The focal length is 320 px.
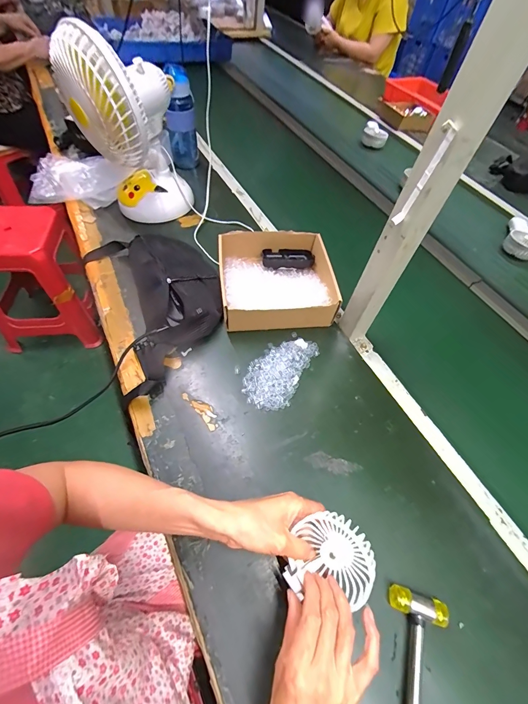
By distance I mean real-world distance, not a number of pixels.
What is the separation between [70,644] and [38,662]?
2.3cm

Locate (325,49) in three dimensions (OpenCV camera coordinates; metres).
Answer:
(0.321, -1.570, 1.650)

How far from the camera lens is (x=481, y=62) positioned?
0.977 feet

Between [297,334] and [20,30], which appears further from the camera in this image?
[20,30]

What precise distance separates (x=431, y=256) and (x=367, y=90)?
143.8cm

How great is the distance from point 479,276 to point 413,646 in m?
0.74

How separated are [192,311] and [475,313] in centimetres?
66.0

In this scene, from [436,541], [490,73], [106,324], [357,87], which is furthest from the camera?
[357,87]

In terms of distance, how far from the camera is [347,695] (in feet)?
0.89

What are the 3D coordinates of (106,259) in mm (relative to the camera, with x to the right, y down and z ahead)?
(-328, -193, 664)

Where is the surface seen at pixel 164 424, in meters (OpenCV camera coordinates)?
(-0.152, 0.111, 0.485)

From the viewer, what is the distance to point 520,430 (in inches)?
29.18

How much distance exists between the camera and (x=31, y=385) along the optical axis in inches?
50.96

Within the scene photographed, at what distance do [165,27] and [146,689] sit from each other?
1.95 m

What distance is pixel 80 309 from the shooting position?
1181 millimetres

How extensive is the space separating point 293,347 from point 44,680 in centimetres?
46.7

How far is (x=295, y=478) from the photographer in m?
0.46

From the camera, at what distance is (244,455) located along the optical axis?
1.551 ft

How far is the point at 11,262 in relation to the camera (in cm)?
97.6

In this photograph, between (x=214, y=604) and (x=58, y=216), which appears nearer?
(x=214, y=604)

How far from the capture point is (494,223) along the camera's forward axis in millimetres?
895

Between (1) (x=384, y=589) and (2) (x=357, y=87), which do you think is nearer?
(1) (x=384, y=589)

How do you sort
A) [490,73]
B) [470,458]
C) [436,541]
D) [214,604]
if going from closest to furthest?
[490,73] → [214,604] → [436,541] → [470,458]
